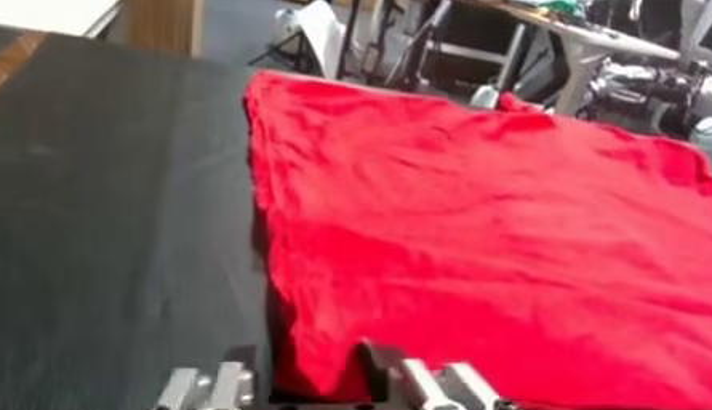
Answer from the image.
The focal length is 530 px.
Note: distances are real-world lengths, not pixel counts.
dist the spot at pixel 623,69 to the spot at pixel 120,225: 223 centimeters
range to the spot at pixel 229,325: 23 centimeters
the shirt @ 487,241 range from camera: 35 centimeters
the spot at pixel 706,261 camera distance: 42 centimeters
viewer distance to the spot at pixel 120,225: 28 centimeters
shallower of the spot at pixel 125,325 and the spot at pixel 623,69: the spot at pixel 125,325
sensor-to-spot at pixel 440,76 distance: 414 centimeters
the spot at pixel 516,385 depth: 24 centimeters
